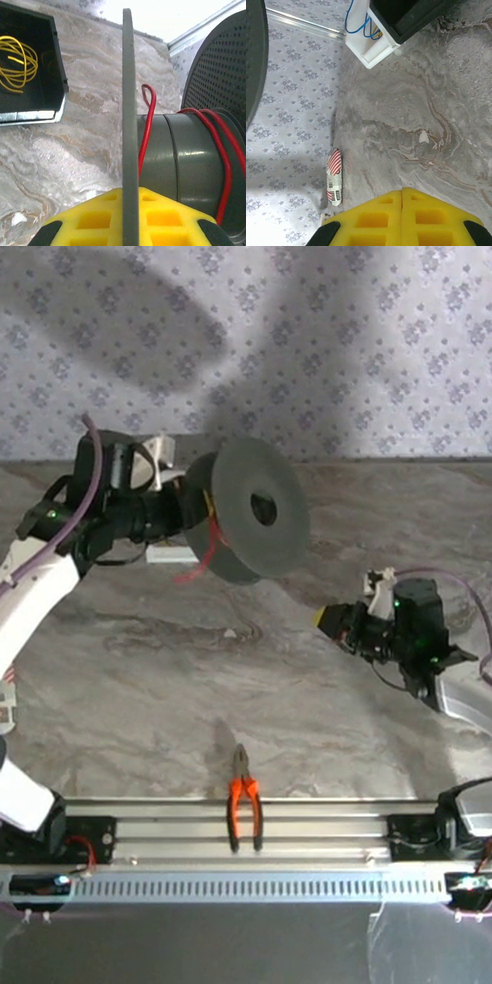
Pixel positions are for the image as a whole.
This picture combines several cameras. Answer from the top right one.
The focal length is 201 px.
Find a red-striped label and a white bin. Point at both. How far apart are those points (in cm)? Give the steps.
Red-striped label: at (334, 177), depth ≈ 56.6 cm
White bin: at (365, 46), depth ≈ 39.5 cm
Offset across the image ≈ 32.6 cm
Depth offset = 56.6 - 39.5 = 17.1 cm
Distance = sqrt(offset across the image^2 + depth offset^2) = sqrt(32.6^2 + 17.1^2) = 36.8 cm
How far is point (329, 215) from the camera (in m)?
0.61
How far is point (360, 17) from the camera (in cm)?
39.3
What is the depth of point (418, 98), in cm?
29.6
